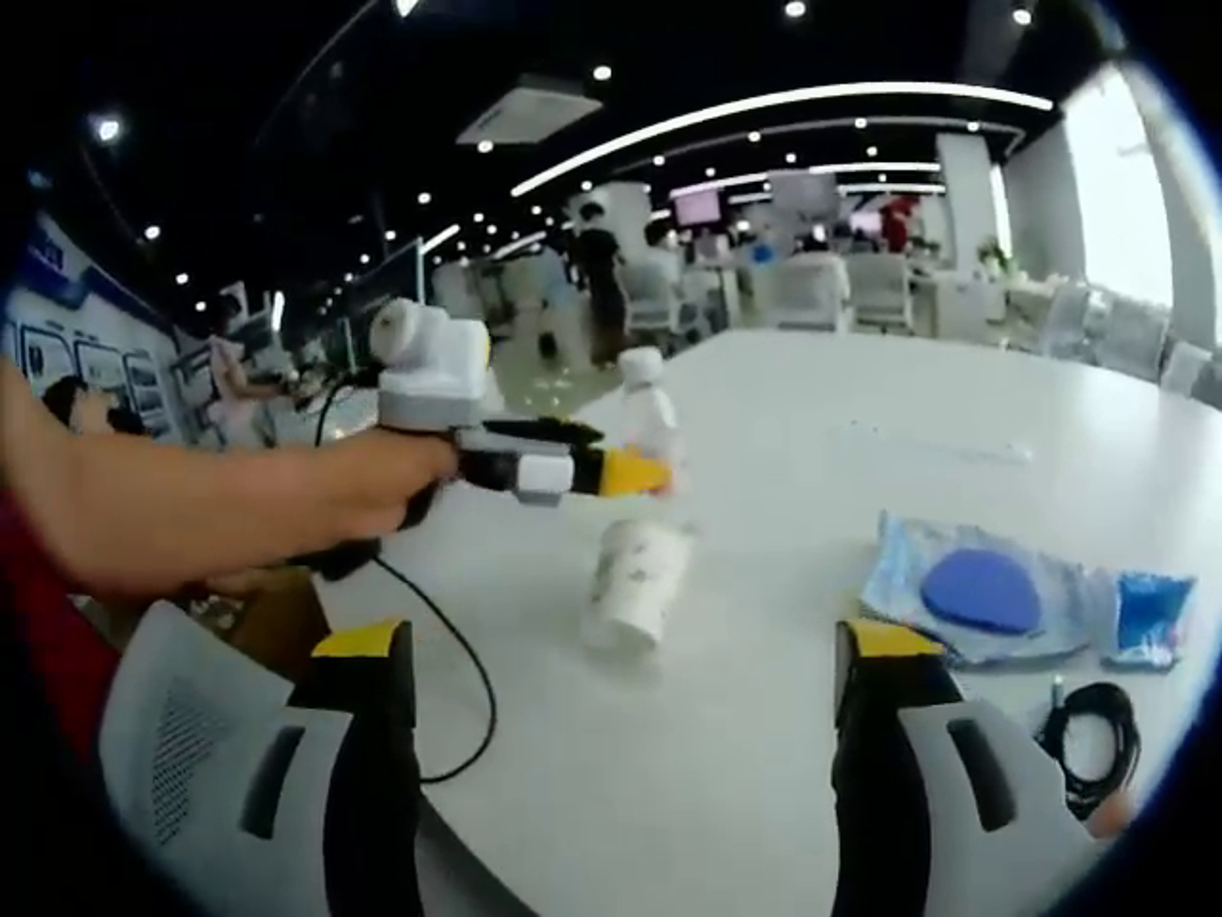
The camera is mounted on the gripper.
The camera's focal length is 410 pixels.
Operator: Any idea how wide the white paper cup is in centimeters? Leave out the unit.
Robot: 5.8
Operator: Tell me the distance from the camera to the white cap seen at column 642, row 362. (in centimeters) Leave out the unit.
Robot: 29.9
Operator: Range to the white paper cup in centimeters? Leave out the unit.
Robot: 27.3
